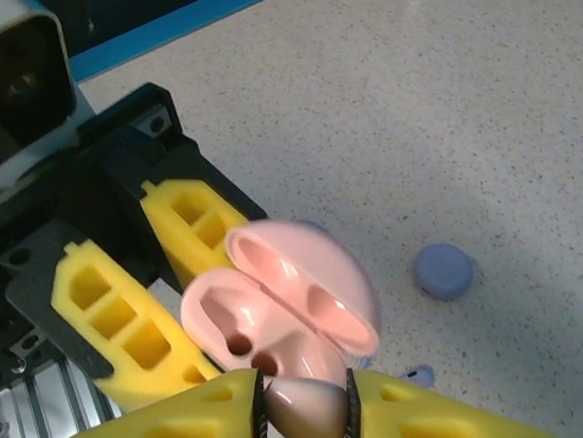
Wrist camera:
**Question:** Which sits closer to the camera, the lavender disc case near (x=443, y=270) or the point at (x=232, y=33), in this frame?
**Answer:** the lavender disc case near (x=443, y=270)

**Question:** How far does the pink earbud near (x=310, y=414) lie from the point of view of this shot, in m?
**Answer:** 0.082 meters

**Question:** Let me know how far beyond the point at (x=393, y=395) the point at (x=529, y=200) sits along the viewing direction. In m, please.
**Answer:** 0.372 meters

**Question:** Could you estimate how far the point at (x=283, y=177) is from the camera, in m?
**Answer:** 0.497 meters

